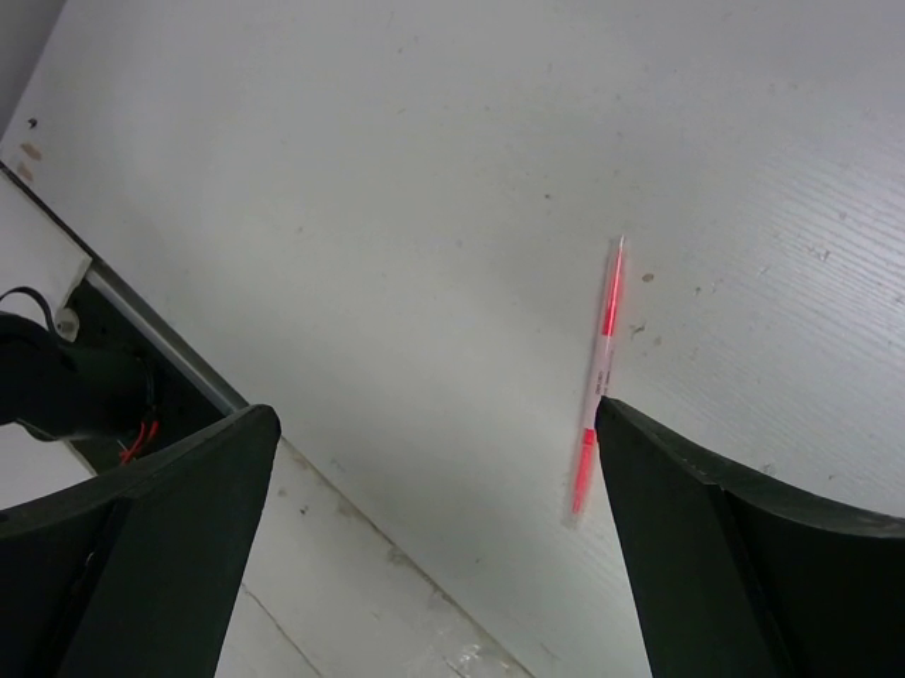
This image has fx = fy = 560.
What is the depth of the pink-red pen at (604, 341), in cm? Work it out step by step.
Physical span ≈ 14.6 cm
Endpoints: (576, 515), (621, 237)
Span in the image = √((621 - 576)² + (515 - 237)²) = 282 px
Distance = focal length × physical span / span in the image = 560 × 14.6 / 282 = 29.0 cm
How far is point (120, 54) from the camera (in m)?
0.440
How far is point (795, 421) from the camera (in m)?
0.257
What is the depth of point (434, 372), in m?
0.324
